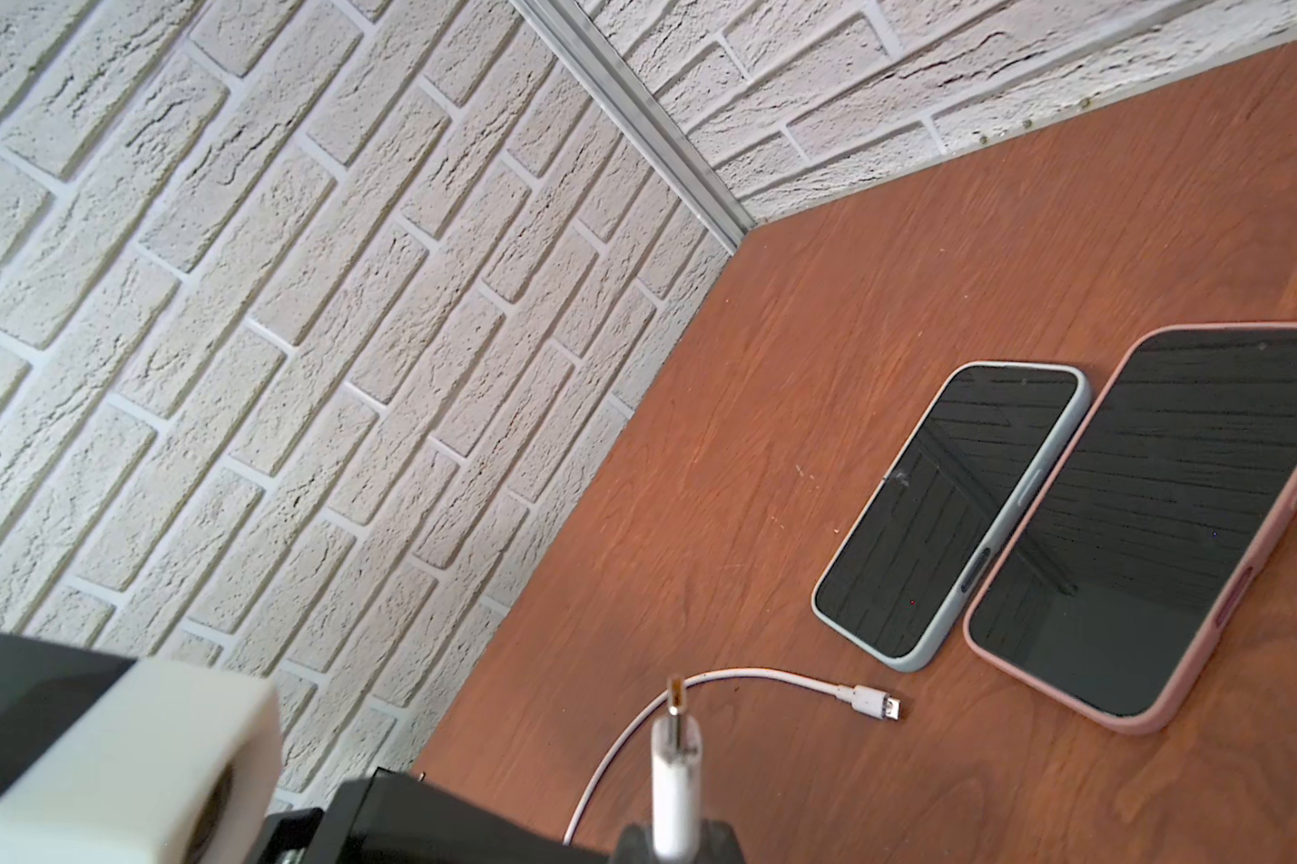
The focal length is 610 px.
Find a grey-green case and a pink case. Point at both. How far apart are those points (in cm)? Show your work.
Grey-green case: pixel (952, 507), depth ≈ 29.0 cm
Pink case: pixel (1170, 516), depth ≈ 21.9 cm
Gap across the image ≈ 4.7 cm
Depth gap = 29.0 - 21.9 = 7.1 cm
Distance = √(gap across the image² + depth gap²) = √(4.7² + 7.1²) = 8.5 cm
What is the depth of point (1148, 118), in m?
0.34
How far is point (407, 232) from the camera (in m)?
0.60
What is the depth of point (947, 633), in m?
0.27
